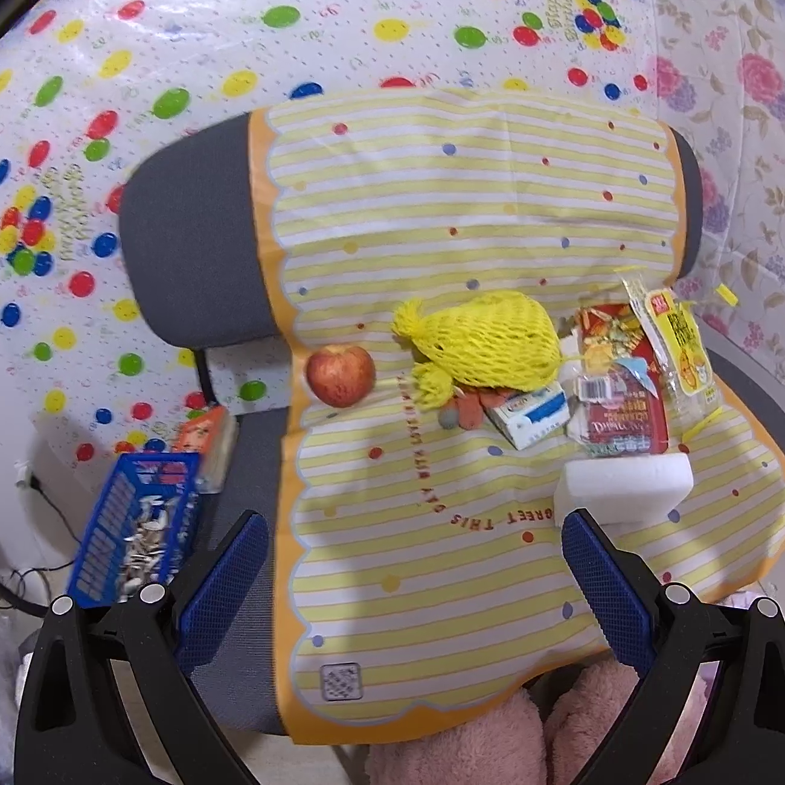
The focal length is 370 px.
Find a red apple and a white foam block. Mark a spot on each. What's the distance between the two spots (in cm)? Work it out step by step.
Red apple: at (341, 373), depth ≈ 39.6 cm
White foam block: at (623, 490), depth ≈ 22.3 cm
Offset across the image ≈ 24.1 cm
Depth offset = 39.6 − 22.3 = 17.3 cm
Total distance = √(offset across the image² + depth offset²) = √(24.1² + 17.3²) = 29.7 cm
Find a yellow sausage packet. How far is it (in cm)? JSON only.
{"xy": [679, 343], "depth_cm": 34.0}
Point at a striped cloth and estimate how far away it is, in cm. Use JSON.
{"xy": [471, 581], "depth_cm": 25.5}
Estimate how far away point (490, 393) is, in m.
0.353
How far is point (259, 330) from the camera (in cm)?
41.1
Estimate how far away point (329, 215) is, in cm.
34.5
